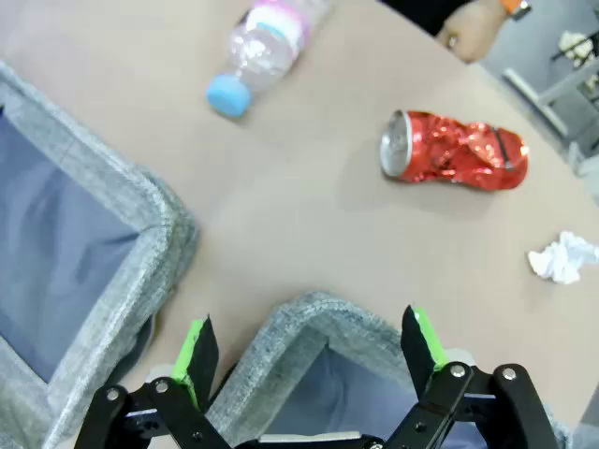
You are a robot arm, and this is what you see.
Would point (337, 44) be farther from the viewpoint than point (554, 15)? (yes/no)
No
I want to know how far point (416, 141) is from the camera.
About 22.6 cm
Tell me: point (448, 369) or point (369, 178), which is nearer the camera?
Point (448, 369)
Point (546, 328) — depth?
About 27.7 cm
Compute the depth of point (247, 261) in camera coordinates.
About 24.8 cm
